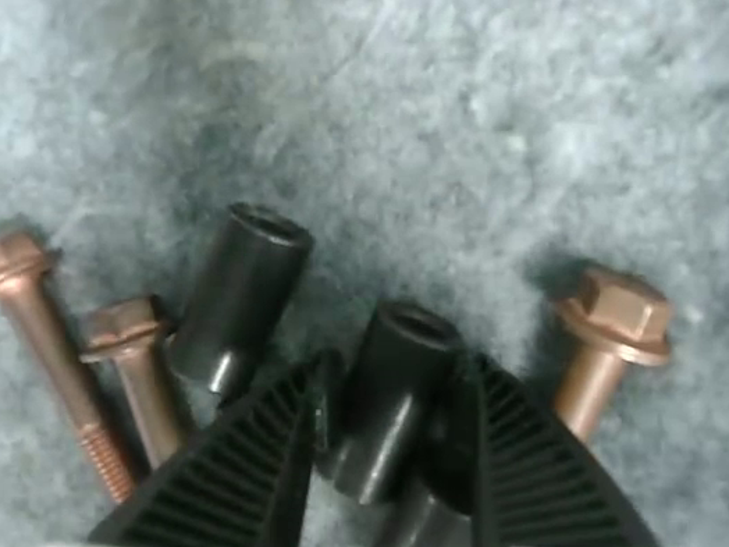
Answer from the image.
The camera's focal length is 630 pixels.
Estimate, in the real 3D scene, the distance from point x=75, y=464 to point x=308, y=453.
[A] 7 cm [B] 4 cm [C] 3 cm
[A]

Compare the depth of point x=251, y=369 and point x=75, y=464. Which is farther?
[A] point x=251, y=369 [B] point x=75, y=464
[B]

How far away from the viewer does point x=587, y=7 sit?
[A] 20 cm [B] 10 cm [C] 14 cm [D] 28 cm
[B]

How far into the scene is point x=710, y=351, counting from the camera?
[A] 7 cm [B] 11 cm
[B]

Need depth of point x=308, y=453 from the camera.
[A] 42 cm [B] 11 cm [C] 21 cm [D] 5 cm
[B]

distance from point x=251, y=369 to point x=710, y=351?
[A] 17 cm [B] 8 cm
[B]

Between point x=587, y=7 and point x=469, y=415, how far is it?
[A] 7 cm [B] 4 cm
[A]

